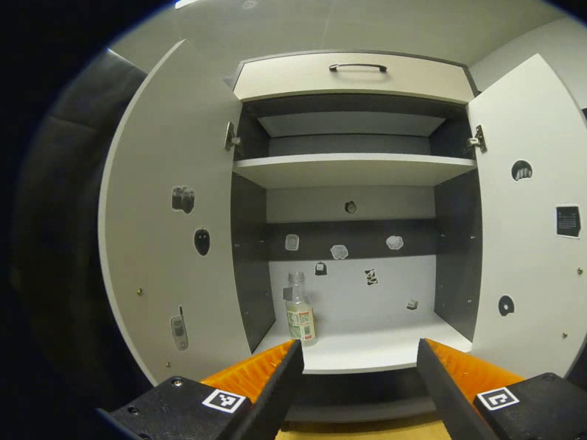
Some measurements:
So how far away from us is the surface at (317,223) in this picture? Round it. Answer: approximately 65 cm
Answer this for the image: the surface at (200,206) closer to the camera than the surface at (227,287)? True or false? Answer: true
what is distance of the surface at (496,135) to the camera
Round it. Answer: approximately 26 cm
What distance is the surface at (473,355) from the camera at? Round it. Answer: approximately 29 cm
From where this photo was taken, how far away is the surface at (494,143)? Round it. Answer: approximately 27 cm
